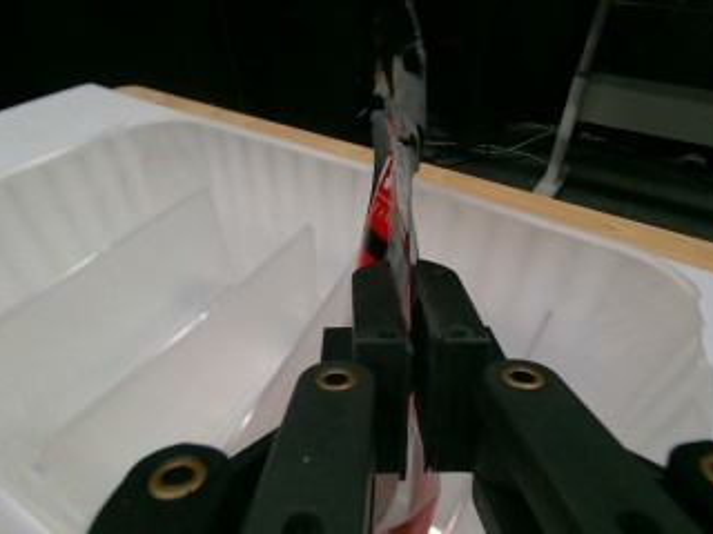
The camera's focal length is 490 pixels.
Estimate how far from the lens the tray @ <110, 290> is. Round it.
20cm.

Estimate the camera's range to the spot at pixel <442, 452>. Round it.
8cm.

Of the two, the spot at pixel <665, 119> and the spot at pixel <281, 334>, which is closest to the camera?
The spot at pixel <281, 334>.

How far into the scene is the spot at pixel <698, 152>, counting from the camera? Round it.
178cm.

